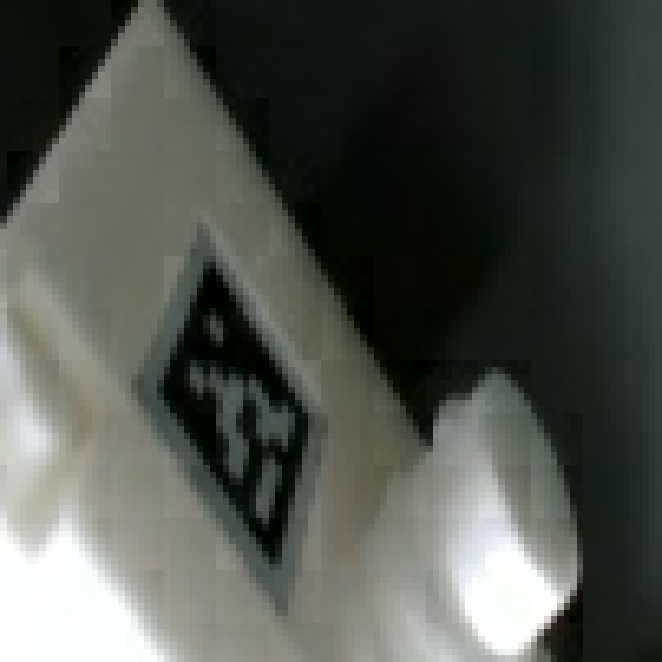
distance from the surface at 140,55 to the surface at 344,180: 3 cm
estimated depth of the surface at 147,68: 15 cm
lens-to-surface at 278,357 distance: 15 cm
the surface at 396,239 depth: 17 cm
